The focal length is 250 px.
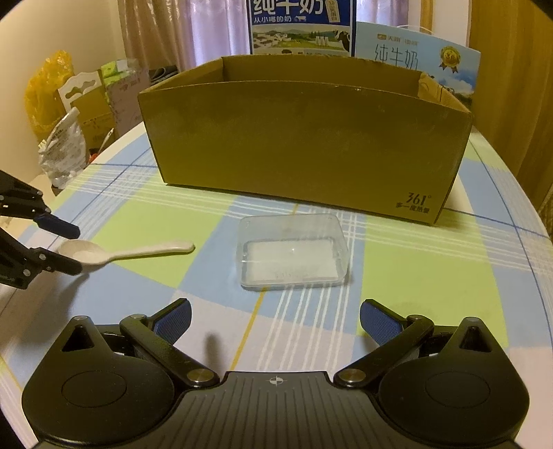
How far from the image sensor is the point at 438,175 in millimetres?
202

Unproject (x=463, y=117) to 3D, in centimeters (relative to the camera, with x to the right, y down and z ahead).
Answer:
(15.5, -10.1, 15.5)

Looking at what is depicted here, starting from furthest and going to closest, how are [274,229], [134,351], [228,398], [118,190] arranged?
[118,190], [274,229], [134,351], [228,398]

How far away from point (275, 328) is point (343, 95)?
0.19m

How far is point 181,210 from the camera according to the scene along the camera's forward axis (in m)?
0.28

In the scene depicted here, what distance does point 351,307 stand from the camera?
18.8 cm

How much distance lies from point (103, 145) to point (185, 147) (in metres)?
1.02

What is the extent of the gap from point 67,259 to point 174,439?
24.2 centimetres

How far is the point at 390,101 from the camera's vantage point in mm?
171

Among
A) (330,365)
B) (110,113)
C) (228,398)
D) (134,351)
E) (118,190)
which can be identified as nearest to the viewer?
(228,398)

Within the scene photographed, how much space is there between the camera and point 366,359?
64mm

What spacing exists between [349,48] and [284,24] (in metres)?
0.14

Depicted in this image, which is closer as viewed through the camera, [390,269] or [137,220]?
[390,269]

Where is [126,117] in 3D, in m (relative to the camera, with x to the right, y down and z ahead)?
(-0.720, -0.587, 0.995)

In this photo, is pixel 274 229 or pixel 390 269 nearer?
pixel 390 269

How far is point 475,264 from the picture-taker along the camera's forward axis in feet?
0.67

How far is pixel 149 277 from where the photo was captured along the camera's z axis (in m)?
0.21

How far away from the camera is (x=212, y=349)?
0.17 m

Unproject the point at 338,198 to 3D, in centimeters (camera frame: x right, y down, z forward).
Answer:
(6.4, -4.2, 25.9)

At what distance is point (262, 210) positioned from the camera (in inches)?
10.77

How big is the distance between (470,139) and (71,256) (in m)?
0.72

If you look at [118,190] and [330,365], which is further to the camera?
[118,190]

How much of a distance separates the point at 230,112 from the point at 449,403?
0.825 feet
